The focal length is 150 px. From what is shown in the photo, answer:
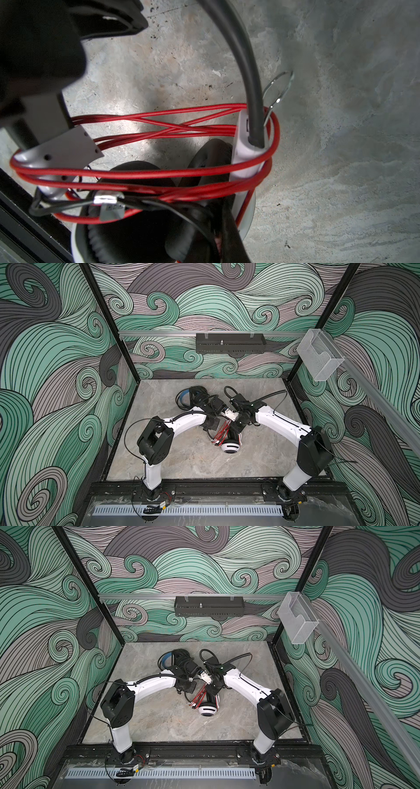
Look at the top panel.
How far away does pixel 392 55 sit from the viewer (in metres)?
0.163

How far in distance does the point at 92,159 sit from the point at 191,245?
106mm

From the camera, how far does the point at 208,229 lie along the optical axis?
0.235 feet

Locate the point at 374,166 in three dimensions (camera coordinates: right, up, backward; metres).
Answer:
(0.217, -0.043, -0.187)

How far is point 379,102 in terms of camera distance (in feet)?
0.568

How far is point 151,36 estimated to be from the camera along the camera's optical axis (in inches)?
6.75

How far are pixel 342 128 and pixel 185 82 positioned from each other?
0.664ft

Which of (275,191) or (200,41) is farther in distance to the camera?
(275,191)

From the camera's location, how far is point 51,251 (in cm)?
22.7

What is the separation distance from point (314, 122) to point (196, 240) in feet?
0.611

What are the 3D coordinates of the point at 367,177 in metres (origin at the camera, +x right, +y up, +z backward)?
(0.210, -0.057, -0.190)

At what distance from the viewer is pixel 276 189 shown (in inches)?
7.78

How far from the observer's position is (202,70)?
0.175 meters

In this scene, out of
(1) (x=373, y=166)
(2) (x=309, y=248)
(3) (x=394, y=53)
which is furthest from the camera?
(2) (x=309, y=248)

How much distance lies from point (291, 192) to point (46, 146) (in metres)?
0.243

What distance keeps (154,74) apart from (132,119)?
0.180 ft

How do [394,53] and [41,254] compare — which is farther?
[41,254]

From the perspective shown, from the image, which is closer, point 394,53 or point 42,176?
point 42,176

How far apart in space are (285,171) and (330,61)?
13.4cm

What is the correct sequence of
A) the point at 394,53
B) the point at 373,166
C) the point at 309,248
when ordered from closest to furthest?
the point at 394,53 < the point at 373,166 < the point at 309,248

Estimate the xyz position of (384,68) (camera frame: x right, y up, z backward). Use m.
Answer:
(0.206, 0.071, -0.166)

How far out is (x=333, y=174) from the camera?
19.1 centimetres

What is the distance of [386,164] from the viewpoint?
0.186 metres
